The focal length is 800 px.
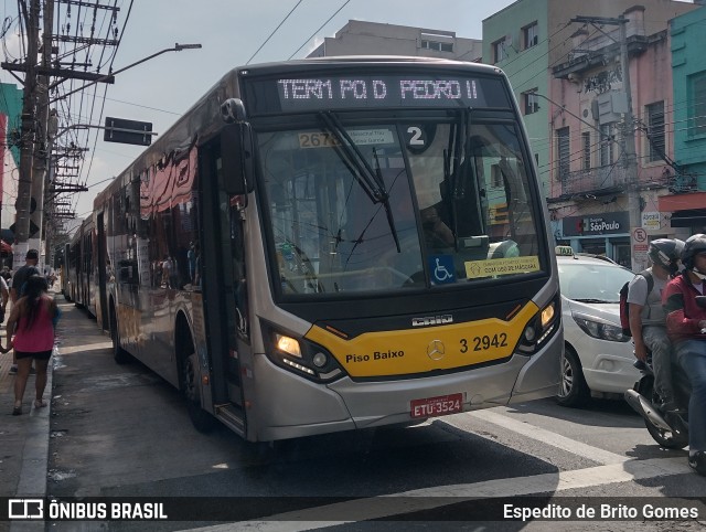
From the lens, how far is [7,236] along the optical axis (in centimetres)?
3419

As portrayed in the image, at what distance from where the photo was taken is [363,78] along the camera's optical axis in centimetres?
620

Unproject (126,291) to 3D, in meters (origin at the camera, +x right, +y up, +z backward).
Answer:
(-3.43, -0.39, -12.09)

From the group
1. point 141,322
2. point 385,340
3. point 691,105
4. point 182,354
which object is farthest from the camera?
point 691,105

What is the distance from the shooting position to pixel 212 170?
7016mm

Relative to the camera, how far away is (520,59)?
115 ft

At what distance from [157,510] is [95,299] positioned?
15281mm

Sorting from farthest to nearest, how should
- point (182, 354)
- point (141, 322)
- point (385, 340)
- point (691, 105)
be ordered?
point (691, 105) > point (141, 322) > point (182, 354) > point (385, 340)

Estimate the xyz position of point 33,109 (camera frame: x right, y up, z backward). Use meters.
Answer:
(-6.64, 3.25, -16.64)

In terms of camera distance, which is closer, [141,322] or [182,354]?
[182,354]

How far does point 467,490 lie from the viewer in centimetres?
574

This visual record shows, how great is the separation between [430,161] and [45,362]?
5572 mm

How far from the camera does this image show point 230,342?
272 inches

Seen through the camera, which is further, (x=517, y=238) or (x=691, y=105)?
(x=691, y=105)

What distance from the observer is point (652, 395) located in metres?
6.87

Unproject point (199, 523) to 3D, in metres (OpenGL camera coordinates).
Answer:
(-1.02, -1.71, -5.32)

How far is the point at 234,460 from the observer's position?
7012 millimetres

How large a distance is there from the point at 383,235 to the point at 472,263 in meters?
0.76

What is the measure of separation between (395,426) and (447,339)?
2.20 m

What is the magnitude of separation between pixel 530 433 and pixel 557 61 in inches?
1110

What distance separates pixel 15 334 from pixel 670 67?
77.4 ft

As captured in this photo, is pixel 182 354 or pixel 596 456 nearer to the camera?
pixel 596 456

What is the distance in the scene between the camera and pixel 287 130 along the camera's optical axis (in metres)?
5.89
